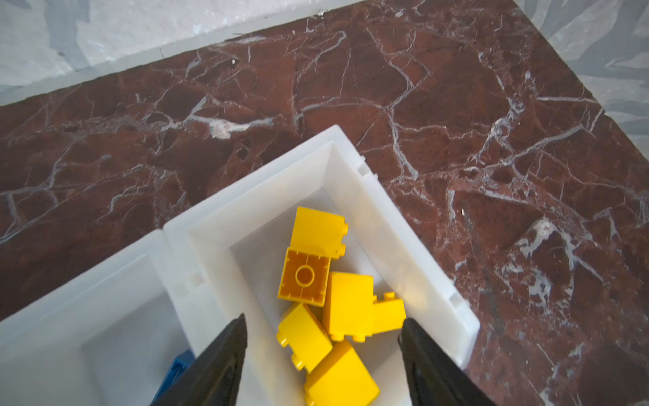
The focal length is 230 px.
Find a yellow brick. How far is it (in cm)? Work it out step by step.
Location: (348, 315)
Opposite edges: (324, 306), (372, 308)
Size in the image = √((372 − 324)² + (308 − 306)²) = 48 px
Actual size ≈ 3.5 cm
Depth = focal length × actual size / size in the image = 230 × 3.5 / 48 = 16.8 cm
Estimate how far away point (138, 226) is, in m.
0.20
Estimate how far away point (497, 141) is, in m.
0.26
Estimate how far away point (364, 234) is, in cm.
18.8
